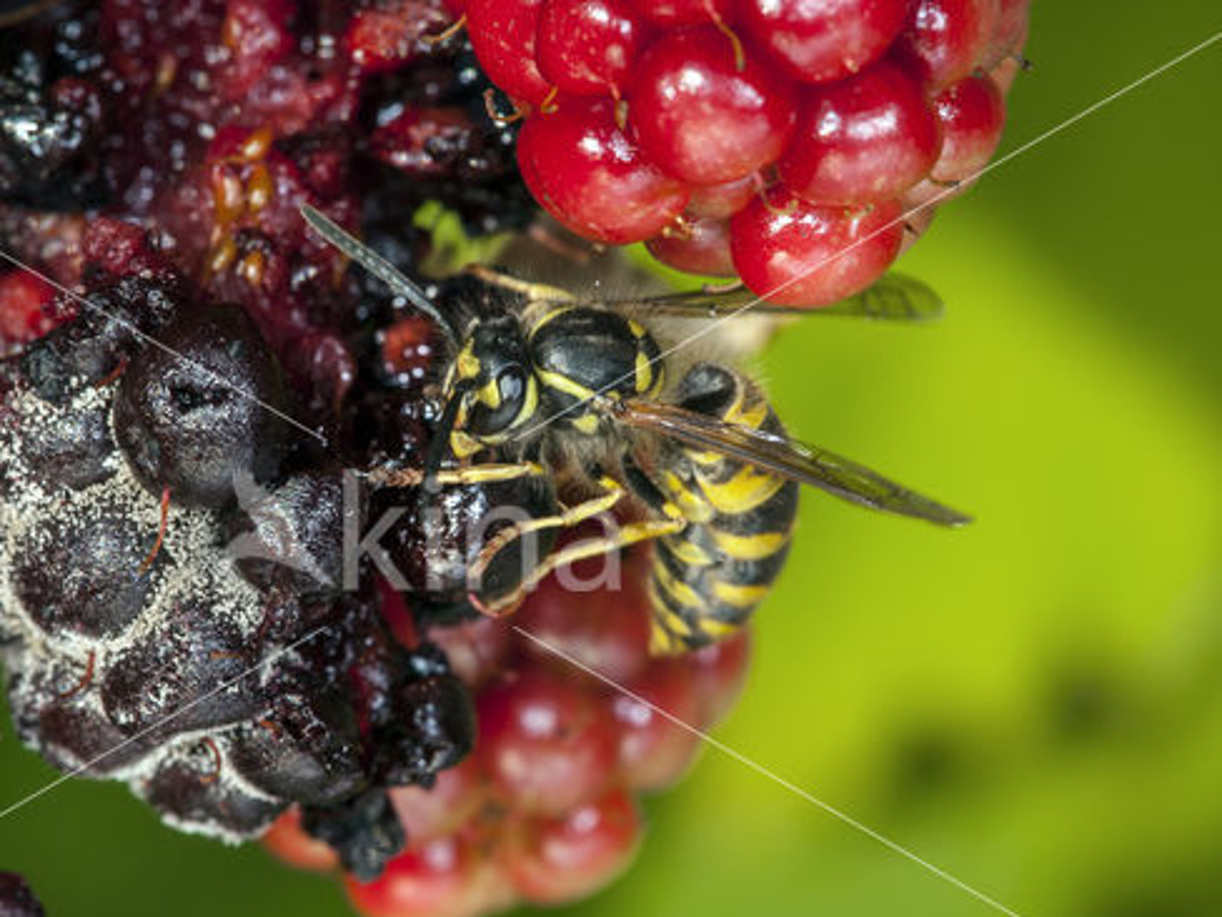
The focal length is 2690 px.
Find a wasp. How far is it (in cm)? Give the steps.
Location: (634, 437)
Edges: (304, 211), (965, 522)
Apparent size = √((965 − 304)² + (522 − 211)²) = 731 px
Physical size ≈ 1.4 cm
Distance = focal length × physical size ÷ apparent size = 2690 × 1.4 ÷ 731 = 5.2 cm
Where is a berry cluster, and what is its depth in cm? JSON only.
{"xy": [544, 760], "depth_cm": 5.6}
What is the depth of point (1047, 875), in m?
0.07
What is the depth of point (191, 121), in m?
0.05
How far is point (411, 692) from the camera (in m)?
0.05
